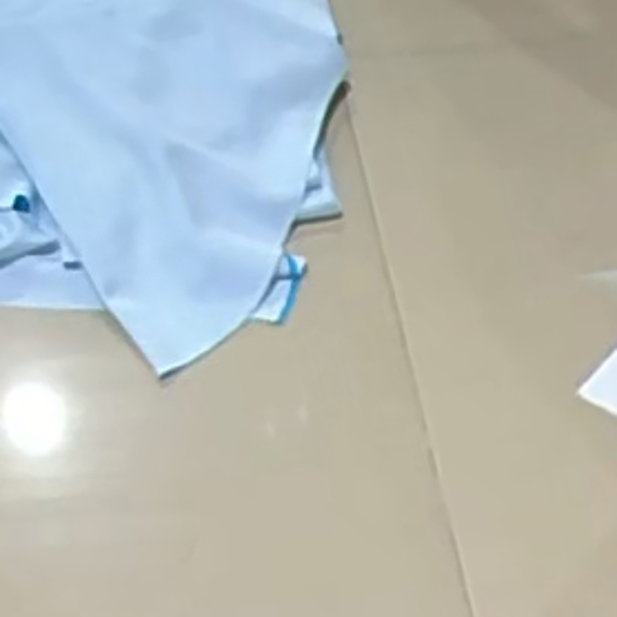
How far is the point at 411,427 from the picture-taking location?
22.88 inches

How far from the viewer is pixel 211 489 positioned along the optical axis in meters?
0.562

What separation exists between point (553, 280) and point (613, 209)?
7.9 centimetres

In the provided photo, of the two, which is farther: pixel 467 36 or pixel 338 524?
pixel 467 36

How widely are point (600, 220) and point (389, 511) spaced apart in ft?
0.774

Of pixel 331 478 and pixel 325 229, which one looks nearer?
pixel 331 478

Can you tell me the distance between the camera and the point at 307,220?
665 mm

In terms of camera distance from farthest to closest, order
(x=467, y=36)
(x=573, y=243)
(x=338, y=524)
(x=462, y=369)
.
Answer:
(x=467, y=36)
(x=573, y=243)
(x=462, y=369)
(x=338, y=524)

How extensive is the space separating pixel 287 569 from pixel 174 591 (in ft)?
0.164

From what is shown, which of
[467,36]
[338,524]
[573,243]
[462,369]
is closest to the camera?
[338,524]

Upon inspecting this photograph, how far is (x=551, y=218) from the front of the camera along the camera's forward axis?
27.49 inches

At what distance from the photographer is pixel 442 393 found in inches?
23.53

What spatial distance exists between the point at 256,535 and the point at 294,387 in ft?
0.263

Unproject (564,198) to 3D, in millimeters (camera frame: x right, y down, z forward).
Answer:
(144, -61, 712)

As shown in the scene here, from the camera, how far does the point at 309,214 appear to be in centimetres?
66.7

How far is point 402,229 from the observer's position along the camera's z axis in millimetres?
681

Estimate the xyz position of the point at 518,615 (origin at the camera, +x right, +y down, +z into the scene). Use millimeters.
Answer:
(87, 127, 513)

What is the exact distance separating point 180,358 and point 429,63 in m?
0.289

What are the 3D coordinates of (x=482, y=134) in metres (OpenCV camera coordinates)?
(0.103, -0.102, 0.746)

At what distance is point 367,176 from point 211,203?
0.105 m

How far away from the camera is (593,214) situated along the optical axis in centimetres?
70.3

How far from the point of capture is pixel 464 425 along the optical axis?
1.915 feet

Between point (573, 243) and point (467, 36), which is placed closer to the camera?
point (573, 243)
